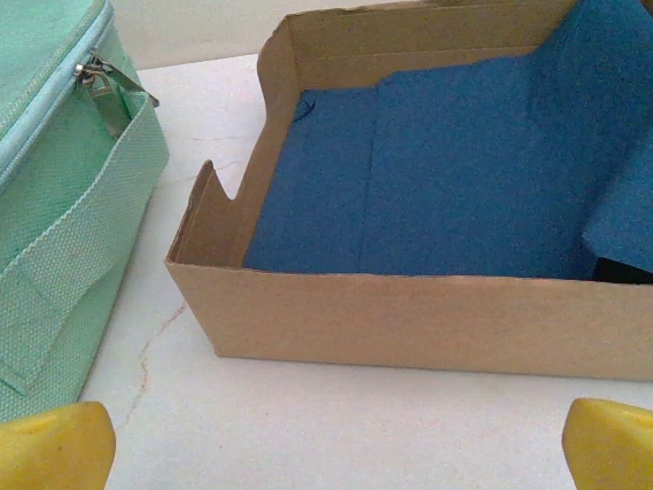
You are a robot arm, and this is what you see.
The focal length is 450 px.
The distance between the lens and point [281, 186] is 24.9 centimetres.
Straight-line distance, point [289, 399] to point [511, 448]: 7.9 centimetres.
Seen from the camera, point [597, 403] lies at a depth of 8.4 centimetres.
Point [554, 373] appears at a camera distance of 15.7 centimetres.
